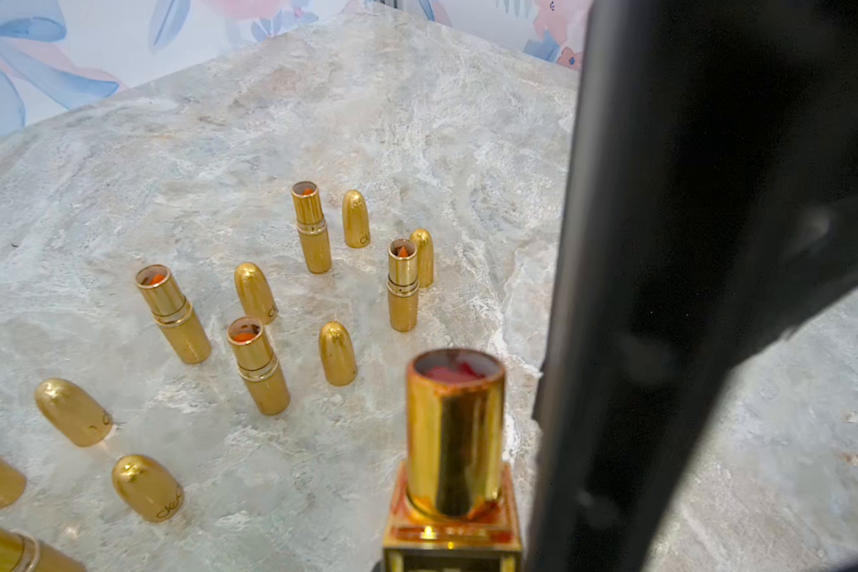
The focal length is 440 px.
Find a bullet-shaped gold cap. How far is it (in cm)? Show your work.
Pixel: (80, 419)
Opposite edges: (41, 383), (103, 439)
Size in the image = √((103 − 41)² + (439 − 383)²) = 84 px
Actual size ≈ 3.9 cm
Distance = focal length × actual size / size in the image = 440 × 3.9 / 84 = 20.4 cm
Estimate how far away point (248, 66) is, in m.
0.506
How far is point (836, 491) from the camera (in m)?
0.240
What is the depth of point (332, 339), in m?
0.240
